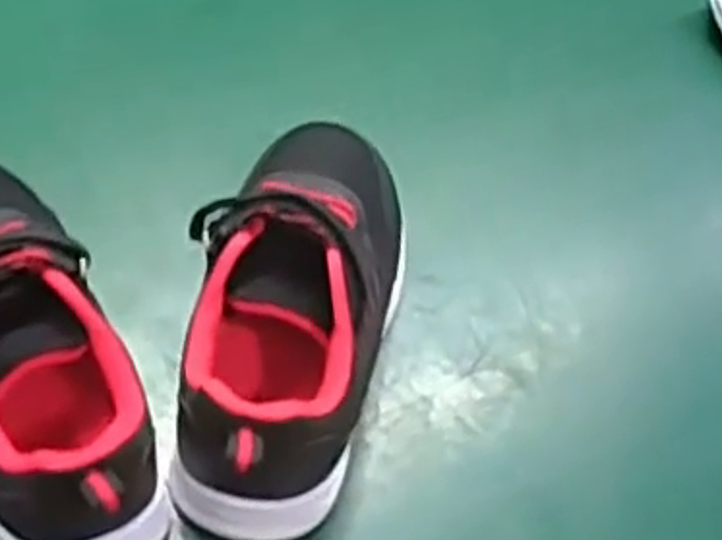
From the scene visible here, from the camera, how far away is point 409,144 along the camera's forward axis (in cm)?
56.9

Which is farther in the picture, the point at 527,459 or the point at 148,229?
the point at 148,229

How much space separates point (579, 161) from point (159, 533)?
0.290 meters

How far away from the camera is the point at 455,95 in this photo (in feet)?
1.981

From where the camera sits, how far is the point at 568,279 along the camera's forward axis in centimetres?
52.9

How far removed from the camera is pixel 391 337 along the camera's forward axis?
505 millimetres

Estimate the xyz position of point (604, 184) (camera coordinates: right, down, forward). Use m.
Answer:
(0.123, -0.043, 0.585)

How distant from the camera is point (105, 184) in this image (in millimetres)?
540

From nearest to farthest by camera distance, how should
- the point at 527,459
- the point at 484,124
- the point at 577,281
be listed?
the point at 527,459
the point at 577,281
the point at 484,124

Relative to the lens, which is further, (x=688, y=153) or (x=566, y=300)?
(x=688, y=153)

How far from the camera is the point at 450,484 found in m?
0.465

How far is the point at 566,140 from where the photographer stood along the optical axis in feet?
1.966

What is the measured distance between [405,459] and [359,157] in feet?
0.444

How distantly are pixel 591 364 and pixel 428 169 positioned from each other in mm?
125

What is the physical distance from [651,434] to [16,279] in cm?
26.8

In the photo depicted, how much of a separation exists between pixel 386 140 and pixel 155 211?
121 millimetres

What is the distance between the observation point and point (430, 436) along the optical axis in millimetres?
475

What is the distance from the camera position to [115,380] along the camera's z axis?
16.26 inches

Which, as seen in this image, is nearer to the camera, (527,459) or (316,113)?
(527,459)

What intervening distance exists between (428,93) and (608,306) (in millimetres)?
152

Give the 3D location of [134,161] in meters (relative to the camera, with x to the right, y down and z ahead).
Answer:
(-0.110, -0.053, 0.551)

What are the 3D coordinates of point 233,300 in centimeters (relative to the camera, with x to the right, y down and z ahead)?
(-4.9, 1.2, 43.7)

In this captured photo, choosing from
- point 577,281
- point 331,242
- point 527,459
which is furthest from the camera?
point 577,281
